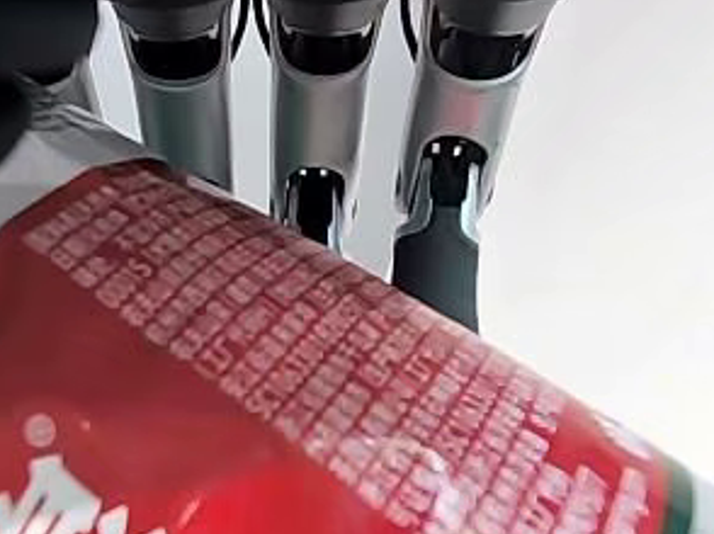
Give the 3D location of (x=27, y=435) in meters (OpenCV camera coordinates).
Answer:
(-0.031, 0.016, 0.067)

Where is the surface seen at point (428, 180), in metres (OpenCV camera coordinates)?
(0.013, -0.016, 0.137)

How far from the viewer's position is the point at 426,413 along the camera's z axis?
7.4cm

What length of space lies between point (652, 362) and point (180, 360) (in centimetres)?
35.3

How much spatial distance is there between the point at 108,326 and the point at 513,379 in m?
0.044

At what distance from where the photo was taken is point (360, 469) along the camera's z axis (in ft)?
0.227

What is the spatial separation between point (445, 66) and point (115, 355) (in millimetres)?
76

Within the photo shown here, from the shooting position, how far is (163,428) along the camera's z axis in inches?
2.68

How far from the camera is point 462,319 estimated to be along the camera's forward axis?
14.2 centimetres

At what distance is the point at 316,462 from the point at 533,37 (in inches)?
3.17

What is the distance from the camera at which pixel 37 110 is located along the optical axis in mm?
84

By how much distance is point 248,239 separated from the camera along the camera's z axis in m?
0.083

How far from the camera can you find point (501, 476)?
0.239 feet

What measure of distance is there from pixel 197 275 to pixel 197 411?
1.6 centimetres

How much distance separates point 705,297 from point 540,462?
333 millimetres

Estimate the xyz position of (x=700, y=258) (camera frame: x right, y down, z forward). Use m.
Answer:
(0.162, -0.004, 0.376)

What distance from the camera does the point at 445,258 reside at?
141mm

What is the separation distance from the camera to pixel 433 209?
138mm
